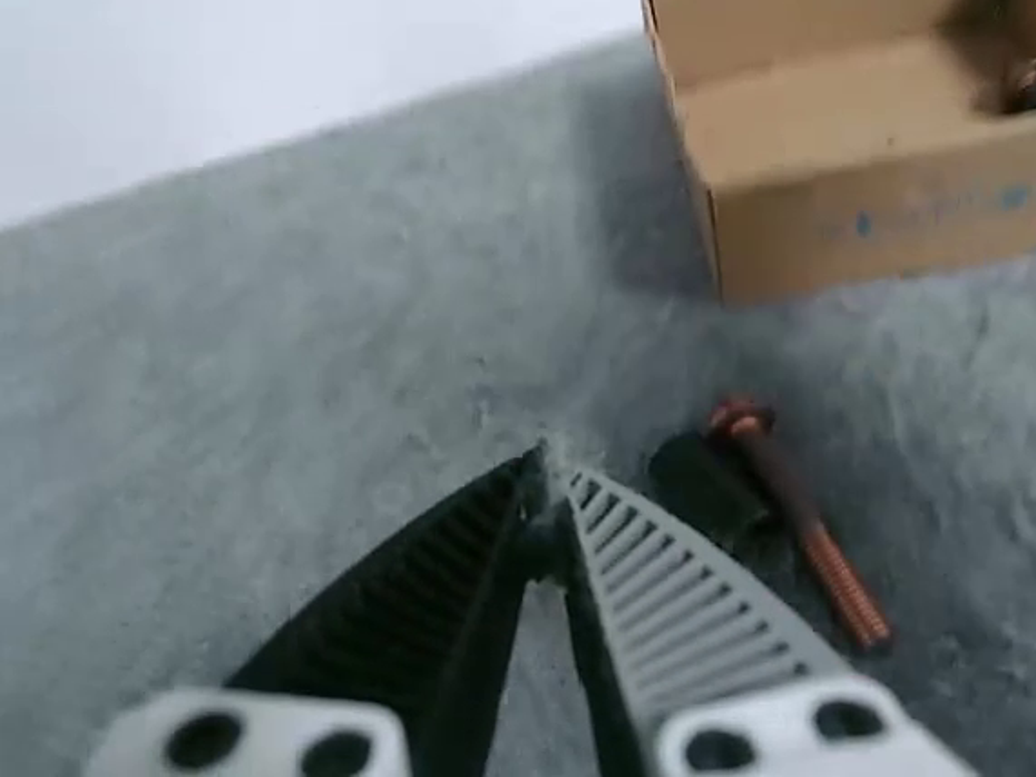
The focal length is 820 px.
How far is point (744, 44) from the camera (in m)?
0.357
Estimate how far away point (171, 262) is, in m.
0.352
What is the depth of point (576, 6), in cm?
41.5
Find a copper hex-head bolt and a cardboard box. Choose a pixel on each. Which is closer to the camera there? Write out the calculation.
Copper hex-head bolt: pixel (739, 422), depth: about 21.8 cm
Cardboard box: pixel (831, 73), depth: about 35.7 cm
Comparison: 21.8 < 35.7
Answer: copper hex-head bolt
